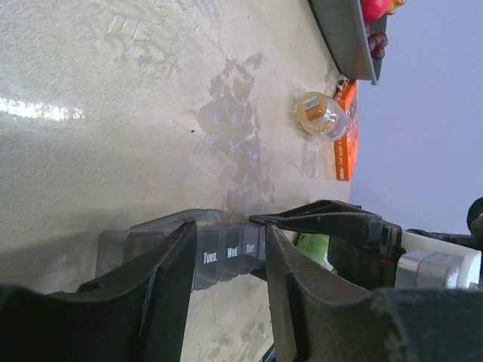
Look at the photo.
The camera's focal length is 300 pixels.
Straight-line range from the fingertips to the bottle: 23.3 centimetres.
